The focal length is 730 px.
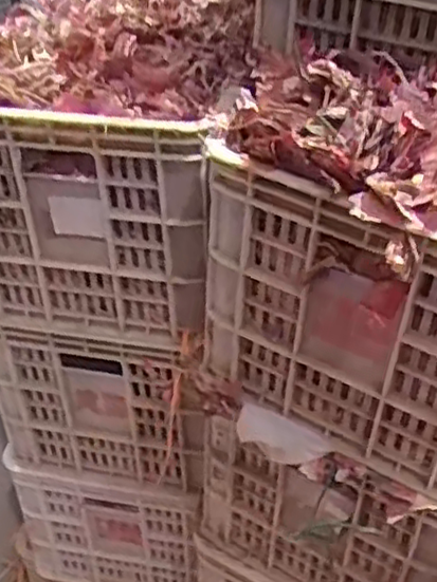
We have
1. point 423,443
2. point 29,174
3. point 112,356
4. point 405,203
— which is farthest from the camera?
point 112,356

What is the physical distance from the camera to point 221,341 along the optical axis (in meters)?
0.780

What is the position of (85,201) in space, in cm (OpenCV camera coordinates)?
(-14.6, -9.8, 81.4)

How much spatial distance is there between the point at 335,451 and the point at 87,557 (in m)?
0.639

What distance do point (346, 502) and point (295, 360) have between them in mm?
199

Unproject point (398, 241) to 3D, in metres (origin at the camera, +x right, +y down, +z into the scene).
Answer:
(0.144, -0.040, 0.584)

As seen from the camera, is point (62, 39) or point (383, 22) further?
point (62, 39)

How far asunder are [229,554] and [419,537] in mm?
316

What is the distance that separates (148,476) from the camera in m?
1.054

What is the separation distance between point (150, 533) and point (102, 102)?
0.681 meters

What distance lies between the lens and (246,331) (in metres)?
0.745

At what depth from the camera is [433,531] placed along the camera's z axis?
0.735 meters

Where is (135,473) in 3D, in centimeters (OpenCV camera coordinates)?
(-12.0, 26.7, 106.0)

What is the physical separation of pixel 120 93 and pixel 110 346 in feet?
1.028

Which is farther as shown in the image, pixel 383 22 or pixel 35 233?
pixel 35 233

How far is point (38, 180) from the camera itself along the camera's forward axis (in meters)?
0.815

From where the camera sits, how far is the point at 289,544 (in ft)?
2.949

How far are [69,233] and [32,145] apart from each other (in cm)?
11.0

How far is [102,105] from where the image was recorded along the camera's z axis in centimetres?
76.2

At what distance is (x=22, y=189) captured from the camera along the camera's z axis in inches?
32.46

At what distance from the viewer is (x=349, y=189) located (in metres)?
0.587

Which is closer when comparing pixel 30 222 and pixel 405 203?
pixel 405 203

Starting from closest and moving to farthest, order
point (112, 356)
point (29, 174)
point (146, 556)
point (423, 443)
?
point (423, 443) → point (29, 174) → point (112, 356) → point (146, 556)
